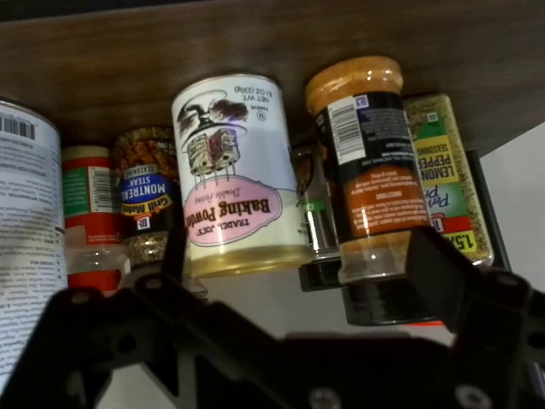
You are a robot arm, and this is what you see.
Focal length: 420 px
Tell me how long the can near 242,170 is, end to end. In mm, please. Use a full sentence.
The actual length of the can near 242,170 is close to 101 mm.
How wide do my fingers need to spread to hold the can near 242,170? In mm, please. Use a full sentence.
A gripper closing on the can near 242,170 needs an opening of about 61 mm.
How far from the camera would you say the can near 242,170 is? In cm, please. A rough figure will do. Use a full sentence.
Looking through the camera, the can near 242,170 is about 21 cm away.
